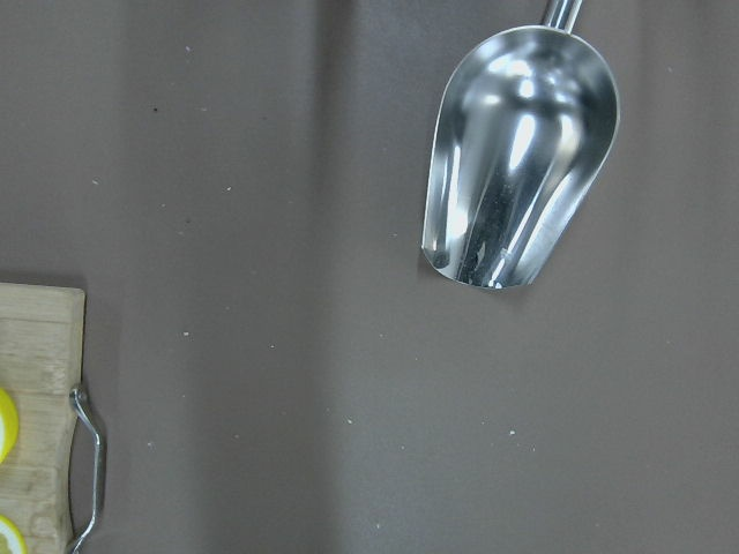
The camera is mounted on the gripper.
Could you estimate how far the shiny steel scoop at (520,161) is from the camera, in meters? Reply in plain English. Its depth is about 0.304m.
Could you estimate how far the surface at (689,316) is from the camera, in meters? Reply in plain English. Its depth is about 0.332m.
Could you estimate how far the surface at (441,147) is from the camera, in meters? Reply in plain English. Its depth is about 0.301m.
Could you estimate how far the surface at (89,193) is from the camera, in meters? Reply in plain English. Its depth is about 0.339m.
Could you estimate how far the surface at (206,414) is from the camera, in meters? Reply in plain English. Its depth is about 0.341m.
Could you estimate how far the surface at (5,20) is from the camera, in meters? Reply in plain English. Its depth is about 0.337m.
